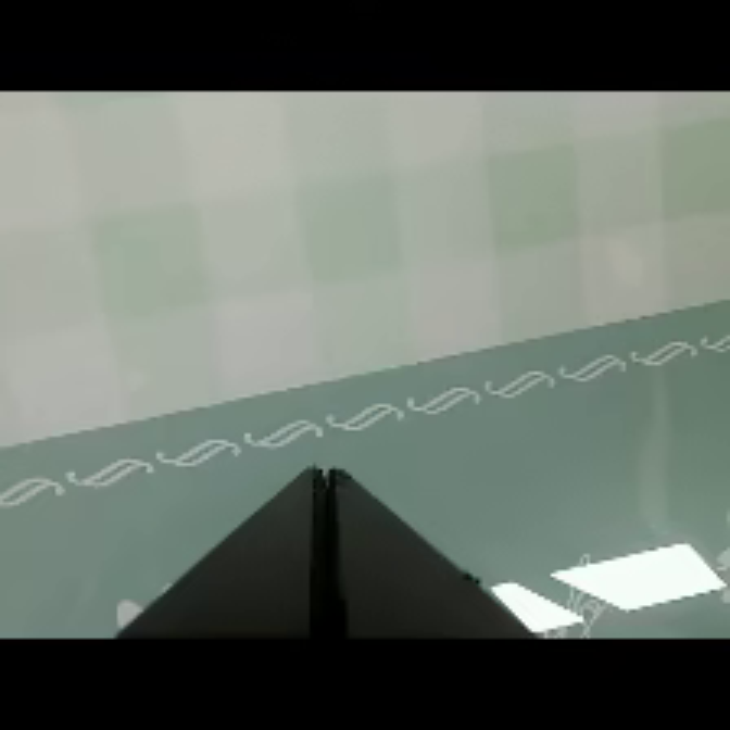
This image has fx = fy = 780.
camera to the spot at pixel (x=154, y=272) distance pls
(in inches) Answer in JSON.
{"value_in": 11.9}
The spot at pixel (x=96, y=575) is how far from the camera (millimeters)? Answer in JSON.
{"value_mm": 317}
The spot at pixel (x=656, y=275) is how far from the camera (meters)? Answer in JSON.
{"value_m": 0.352}
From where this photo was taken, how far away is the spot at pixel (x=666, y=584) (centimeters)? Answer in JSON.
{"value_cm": 38.2}
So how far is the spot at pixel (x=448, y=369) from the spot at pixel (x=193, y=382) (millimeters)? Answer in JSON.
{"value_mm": 108}
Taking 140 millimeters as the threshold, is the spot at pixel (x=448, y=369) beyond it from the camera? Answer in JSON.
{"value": true}
